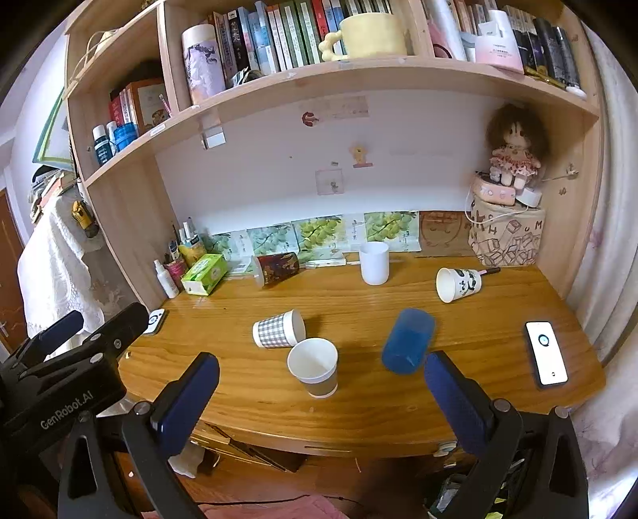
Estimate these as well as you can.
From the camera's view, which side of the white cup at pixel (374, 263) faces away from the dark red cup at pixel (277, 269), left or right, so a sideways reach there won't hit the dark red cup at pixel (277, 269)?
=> right
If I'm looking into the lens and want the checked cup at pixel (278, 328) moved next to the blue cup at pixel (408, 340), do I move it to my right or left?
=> left
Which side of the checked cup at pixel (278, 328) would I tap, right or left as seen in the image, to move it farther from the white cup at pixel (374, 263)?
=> right
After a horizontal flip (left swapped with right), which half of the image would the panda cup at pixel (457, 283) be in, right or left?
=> left
